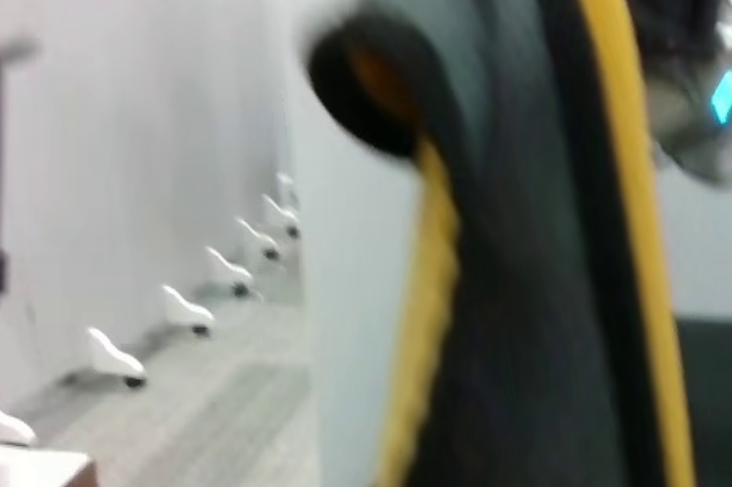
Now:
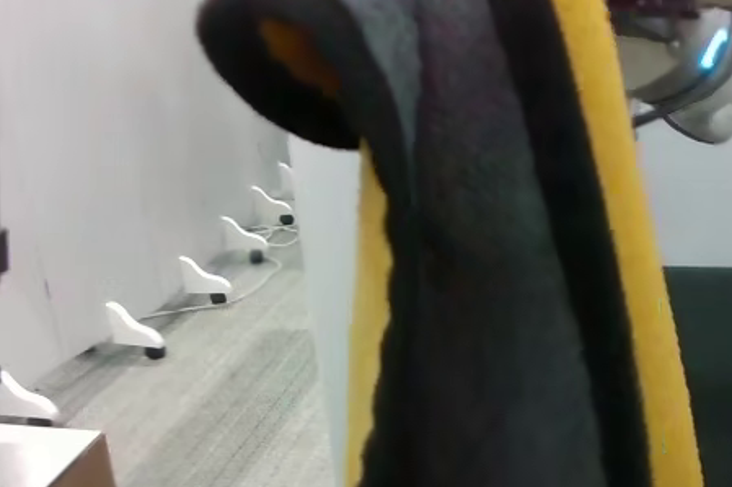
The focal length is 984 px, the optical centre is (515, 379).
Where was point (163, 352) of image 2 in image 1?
[143, 382]
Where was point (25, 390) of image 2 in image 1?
[3, 413]
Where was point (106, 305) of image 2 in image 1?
[88, 331]
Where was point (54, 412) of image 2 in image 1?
[31, 437]
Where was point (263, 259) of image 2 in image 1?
[246, 292]
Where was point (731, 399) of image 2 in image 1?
[722, 442]
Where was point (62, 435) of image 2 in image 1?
[50, 457]
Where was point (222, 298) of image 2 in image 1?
[204, 330]
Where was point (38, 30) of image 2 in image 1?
[37, 59]
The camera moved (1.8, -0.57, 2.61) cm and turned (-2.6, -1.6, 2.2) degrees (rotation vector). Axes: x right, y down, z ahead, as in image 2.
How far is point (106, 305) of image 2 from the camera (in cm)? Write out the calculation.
Match in image 1: (88, 331)
Lens distortion: small
Corrected for the turn = (88, 331) rotated by (2.6, 1.6, -2.2) degrees = (117, 303)
Shift in x = 117 - 106 = 11 px
Pixels from centre = 117 - 515 = -398 px
Depth = (focal length × move right - pixels from centre × move ahead) / shift = (984 × 1.8 - (-398) × 2.61) / 11 = (1771.2 - (-1038.78)) / 11 = 2809.98 / 11 = 255.5 cm
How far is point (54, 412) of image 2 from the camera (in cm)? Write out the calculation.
Match in image 1: (31, 437)
Lens distortion: small
Corrected for the turn = (31, 437) rotated by (2.6, 1.6, -2.2) degrees = (67, 410)
Shift in x = 67 - 54 = 13 px
Pixels from centre = 67 - 515 = -448 px
Depth = (focal length × move right - pixels from centre × move ahead) / shift = (984 × 1.8 - (-448) × 2.61) / 13 = (1771.2 - (-1169.28)) / 13 = 2940.48 / 13 = 226.2 cm
